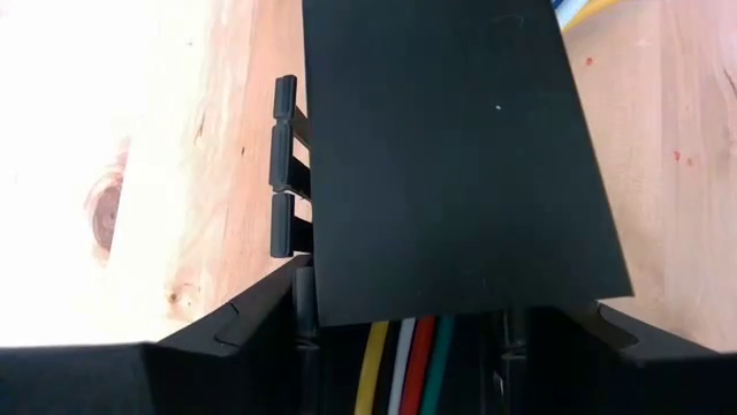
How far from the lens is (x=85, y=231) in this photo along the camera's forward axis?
13.8 cm

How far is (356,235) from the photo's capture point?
72 mm

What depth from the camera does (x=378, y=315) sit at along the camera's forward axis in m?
0.068

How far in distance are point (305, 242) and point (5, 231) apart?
0.139 meters

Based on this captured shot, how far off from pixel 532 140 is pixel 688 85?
0.080 m

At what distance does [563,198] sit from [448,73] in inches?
1.32

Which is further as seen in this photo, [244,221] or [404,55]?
[244,221]

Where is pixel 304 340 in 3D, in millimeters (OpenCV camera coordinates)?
(-15, 28, 81)

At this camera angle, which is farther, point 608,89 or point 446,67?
point 608,89

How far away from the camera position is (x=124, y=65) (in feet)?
0.487

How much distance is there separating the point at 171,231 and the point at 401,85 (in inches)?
3.98

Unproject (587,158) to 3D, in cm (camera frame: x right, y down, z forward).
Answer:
(4.0, -1.0, 6.9)

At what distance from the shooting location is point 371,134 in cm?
7.6

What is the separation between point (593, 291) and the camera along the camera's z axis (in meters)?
0.064

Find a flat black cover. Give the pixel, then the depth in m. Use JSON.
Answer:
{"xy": [449, 161], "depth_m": 0.073}

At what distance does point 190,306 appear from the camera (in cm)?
12.7

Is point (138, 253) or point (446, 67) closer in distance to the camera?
point (446, 67)

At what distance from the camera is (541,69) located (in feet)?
0.241
